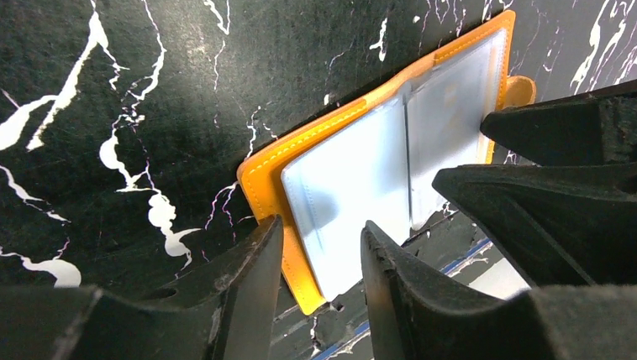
### distance from camera to the spot at [294, 218]? Round it.
6 inches, roughly.

### depth from camera for the spot at [555, 258]
Round it.
Looks like 5 inches.

### Give me the range from the camera to the spot at [503, 206]. Round it.
Roughly 6 inches.

### Which is closer: the spot at [562, 277], the spot at [538, 115]?
The spot at [562, 277], it seems.

### Give the depth of the spot at [327, 357] relative to the camera. Round it.
The camera is 10 inches from the spot at [327, 357].

### Checking: how far is the spot at [497, 49] from my camera right now? Round it.
I'd estimate 7 inches.

